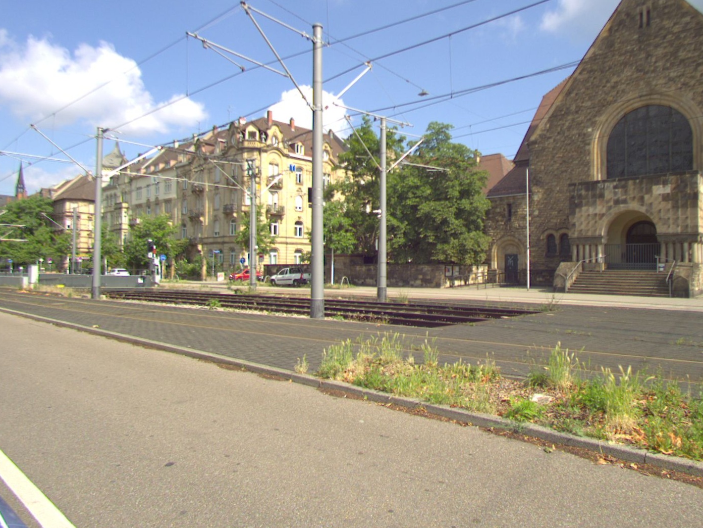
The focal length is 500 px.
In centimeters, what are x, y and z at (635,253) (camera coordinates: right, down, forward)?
(1744, -62, 2968)

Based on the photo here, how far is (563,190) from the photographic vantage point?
35.5m

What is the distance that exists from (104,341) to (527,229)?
33307mm

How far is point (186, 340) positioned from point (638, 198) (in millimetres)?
28392

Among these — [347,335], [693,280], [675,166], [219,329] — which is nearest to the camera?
[347,335]

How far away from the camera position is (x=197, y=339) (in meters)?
9.29

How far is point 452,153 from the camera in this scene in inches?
1412

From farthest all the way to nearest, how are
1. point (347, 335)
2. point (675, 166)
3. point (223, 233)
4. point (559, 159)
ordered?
point (223, 233), point (559, 159), point (675, 166), point (347, 335)

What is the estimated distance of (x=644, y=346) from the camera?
7.81 m

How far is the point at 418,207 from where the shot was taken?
37.2 metres

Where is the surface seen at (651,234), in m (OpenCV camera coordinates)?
(19.38, -1.86, 31.07)

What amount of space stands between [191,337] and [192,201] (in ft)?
222

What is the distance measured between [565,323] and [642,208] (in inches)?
849

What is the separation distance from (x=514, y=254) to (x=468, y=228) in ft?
15.5

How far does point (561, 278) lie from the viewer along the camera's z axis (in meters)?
29.5

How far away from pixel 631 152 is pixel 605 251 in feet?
25.0

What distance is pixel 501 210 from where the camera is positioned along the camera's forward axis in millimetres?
39151

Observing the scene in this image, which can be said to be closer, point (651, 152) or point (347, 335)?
point (347, 335)

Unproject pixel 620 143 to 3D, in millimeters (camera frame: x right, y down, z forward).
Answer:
(18695, -8147, 33453)

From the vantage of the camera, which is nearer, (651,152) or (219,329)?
(219,329)

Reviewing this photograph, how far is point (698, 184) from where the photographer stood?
26528mm

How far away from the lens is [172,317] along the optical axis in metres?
13.8

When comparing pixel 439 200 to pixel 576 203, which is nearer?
pixel 576 203
